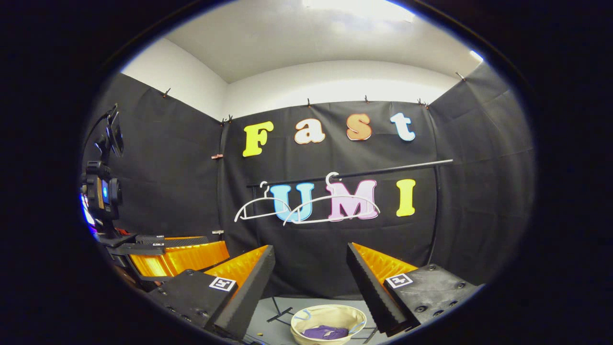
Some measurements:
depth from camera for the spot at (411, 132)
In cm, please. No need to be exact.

97 cm

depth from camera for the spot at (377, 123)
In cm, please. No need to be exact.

103 cm

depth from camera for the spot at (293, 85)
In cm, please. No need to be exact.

151 cm

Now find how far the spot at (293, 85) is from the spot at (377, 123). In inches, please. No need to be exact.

45 in

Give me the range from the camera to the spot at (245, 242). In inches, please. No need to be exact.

40 in

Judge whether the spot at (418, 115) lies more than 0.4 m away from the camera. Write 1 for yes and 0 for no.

1

